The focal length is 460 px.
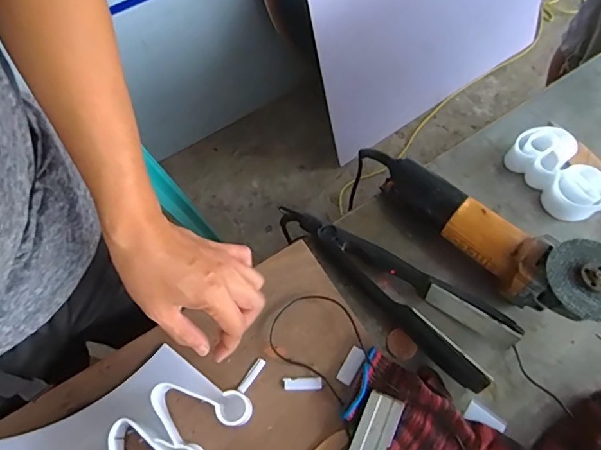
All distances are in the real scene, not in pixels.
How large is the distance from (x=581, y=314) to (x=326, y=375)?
257 mm

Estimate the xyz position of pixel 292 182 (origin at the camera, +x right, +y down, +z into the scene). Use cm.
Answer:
(-2.6, -13.2, 144.8)

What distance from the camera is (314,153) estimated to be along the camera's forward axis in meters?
1.465

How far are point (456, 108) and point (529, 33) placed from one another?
40.5 centimetres

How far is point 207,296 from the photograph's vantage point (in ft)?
1.280

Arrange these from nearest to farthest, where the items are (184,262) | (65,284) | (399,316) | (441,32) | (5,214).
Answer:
1. (5,214)
2. (184,262)
3. (65,284)
4. (399,316)
5. (441,32)

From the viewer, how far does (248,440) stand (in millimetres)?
465

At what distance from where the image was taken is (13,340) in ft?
1.368

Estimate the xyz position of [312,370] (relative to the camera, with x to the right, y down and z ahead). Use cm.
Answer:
(1.2, 15.3, 48.9)

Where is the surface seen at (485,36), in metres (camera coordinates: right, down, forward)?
(0.618, -0.628, 1.545)

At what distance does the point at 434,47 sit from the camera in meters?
1.491

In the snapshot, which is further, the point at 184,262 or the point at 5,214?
the point at 184,262

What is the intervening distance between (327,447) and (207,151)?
1.151 meters

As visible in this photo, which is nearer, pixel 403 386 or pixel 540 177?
pixel 403 386

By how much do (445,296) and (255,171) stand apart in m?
1.033

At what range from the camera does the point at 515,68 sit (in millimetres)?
1703

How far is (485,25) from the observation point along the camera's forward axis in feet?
4.994

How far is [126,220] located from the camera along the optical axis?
0.378 meters

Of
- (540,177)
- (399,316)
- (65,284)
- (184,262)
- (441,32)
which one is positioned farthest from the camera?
(441,32)

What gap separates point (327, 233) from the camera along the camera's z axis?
546 mm

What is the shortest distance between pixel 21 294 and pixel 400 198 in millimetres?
410

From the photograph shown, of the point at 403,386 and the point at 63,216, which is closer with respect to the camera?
the point at 63,216

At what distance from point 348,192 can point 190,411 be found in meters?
1.050
